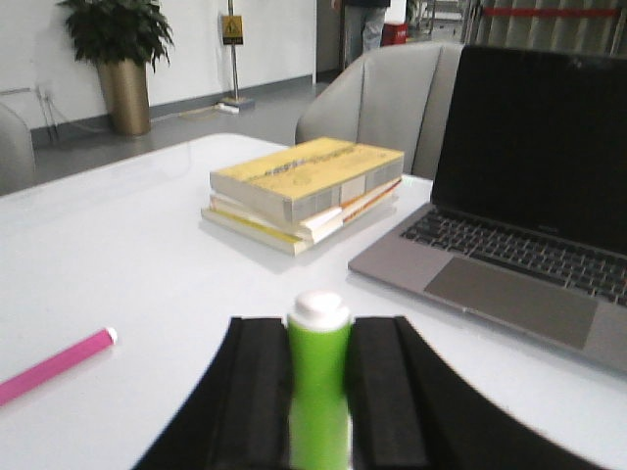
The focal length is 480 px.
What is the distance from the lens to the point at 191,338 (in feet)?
1.321

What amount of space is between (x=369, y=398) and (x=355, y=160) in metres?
0.530

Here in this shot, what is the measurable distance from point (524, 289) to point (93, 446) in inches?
14.93

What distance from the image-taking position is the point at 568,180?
53.9cm

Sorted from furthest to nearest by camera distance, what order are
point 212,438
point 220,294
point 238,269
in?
1. point 238,269
2. point 220,294
3. point 212,438

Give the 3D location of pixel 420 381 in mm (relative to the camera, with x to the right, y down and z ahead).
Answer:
(20, 29, 89)

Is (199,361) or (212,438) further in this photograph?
(199,361)

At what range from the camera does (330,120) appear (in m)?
1.016

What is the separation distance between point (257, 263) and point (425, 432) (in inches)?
17.11

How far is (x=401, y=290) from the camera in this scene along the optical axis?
0.461m

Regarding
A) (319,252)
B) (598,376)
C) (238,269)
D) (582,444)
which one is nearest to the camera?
(582,444)

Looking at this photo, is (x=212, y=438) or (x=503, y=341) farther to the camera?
(x=503, y=341)

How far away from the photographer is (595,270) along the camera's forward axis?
1.610ft

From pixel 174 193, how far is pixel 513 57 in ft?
1.508

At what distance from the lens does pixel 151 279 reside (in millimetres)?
481

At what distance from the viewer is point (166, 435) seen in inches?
3.05

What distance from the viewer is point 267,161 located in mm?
616

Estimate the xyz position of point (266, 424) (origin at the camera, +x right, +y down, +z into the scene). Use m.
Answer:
(-0.007, 0.034, 0.081)

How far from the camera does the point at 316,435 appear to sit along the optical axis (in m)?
0.115

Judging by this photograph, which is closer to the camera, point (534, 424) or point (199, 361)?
point (534, 424)

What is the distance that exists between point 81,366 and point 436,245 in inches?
14.22

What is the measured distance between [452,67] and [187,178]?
1.924 ft

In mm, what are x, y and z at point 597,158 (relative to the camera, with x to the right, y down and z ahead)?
(305, -70, 518)
